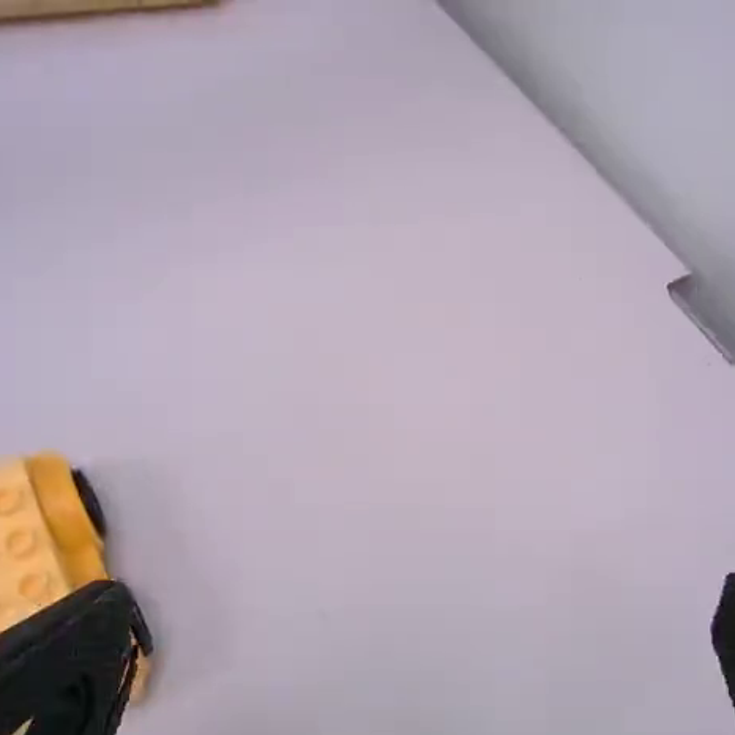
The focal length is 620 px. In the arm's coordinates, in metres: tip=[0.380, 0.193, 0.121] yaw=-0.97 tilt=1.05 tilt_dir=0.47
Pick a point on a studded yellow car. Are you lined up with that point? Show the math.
Studded yellow car: pixel (13, 554)
Where the gripper would land, going straight down: (329, 714)
Error right in the picture ≈ -0.109 m
Error up in the picture ≈ 0.039 m
Picture right, in the arm's axes = (cos(yaw), sin(yaw)) = (cos(-0.97), sin(-0.97)) = (0.565, -0.825)
Picture up, in the arm's axes = (-sin(yaw), cos(yaw)) = (0.825, 0.565)
Move = error right · picture right + error up · picture up = -0.109 · (0.565, -0.825) + 0.039 · (0.825, 0.565) = (-0.029, 0.112) m
Goal = tip + move = (0.380, 0.193) + (-0.029, 0.112) = (0.351, 0.305) m
Length of the move = √((-0.029)² + 0.112²) = 0.116 m
Lined up (within 0.02 m)? 0.116 ≥ 0.02, so no
